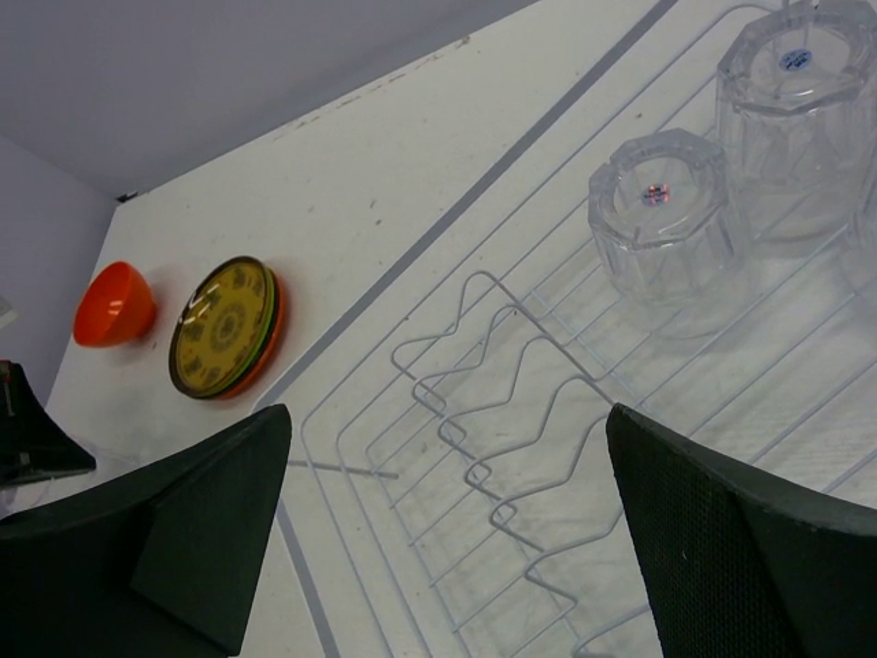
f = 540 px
Would a person carrying the small orange bowl located at (117, 307) over to the rack located at (483, 544) have to move it toward the right or the left side of the photo? -> Right.
Does the small orange bowl located at (117, 307) span less than 7.5 inches in width? Return a boolean. -> True
Taking the rack located at (483, 544) as the reference point, is the yellow patterned plate located at (226, 315) to the right or to the left in the picture? -> Left.
Quick one: is the rack located at (483, 544) closer to the lens than the small orange bowl located at (117, 307), or farther? -> Closer.
From the camera's point of view, does the yellow patterned plate located at (226, 315) need to move closer or farther to get to the rack located at (483, 544)? -> Closer.
In the image, does the rack located at (483, 544) appear up or down from the yellow patterned plate located at (226, 315)? -> Down.
On screen, relative to the small orange bowl located at (117, 307), is the rack located at (483, 544) up or down? -> Down.
